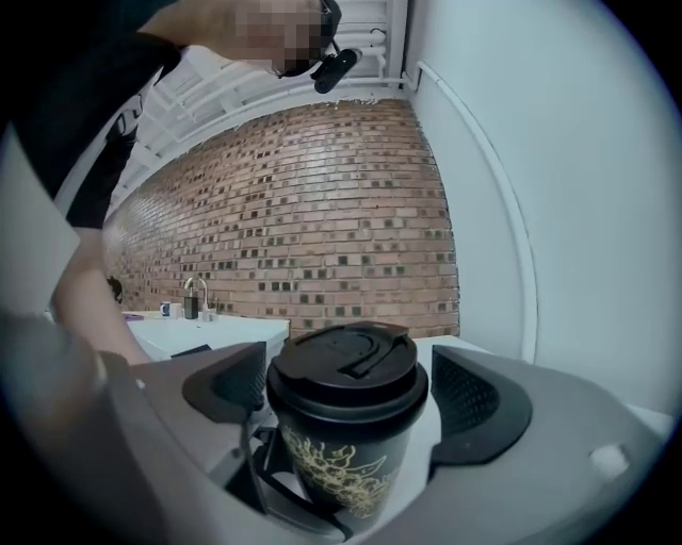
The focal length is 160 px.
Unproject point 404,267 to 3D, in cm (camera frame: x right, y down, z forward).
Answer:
(26.9, -0.7, 73.3)

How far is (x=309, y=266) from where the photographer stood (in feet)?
2.52

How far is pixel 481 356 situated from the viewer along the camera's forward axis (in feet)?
0.20

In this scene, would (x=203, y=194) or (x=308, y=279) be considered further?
(x=203, y=194)

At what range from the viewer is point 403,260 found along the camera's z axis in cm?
73.8

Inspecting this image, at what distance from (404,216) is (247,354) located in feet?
2.73

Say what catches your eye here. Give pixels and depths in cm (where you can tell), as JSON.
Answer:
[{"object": "black lid", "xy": [344, 373]}, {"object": "tap", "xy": [206, 294], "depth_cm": 77.6}]

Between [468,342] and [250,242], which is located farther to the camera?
[250,242]

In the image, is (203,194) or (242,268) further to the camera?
(203,194)

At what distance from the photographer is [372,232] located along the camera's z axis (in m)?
0.77

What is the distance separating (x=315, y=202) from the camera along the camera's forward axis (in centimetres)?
81.2

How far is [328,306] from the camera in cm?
73.7

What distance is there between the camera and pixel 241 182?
2.917 feet

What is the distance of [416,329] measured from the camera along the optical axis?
69.1 cm

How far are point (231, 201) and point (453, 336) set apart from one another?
57.01 inches

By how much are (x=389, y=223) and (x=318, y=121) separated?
0.94 m

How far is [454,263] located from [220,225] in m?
1.37

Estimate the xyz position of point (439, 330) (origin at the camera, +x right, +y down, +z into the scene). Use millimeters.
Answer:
(440, 292, 681)
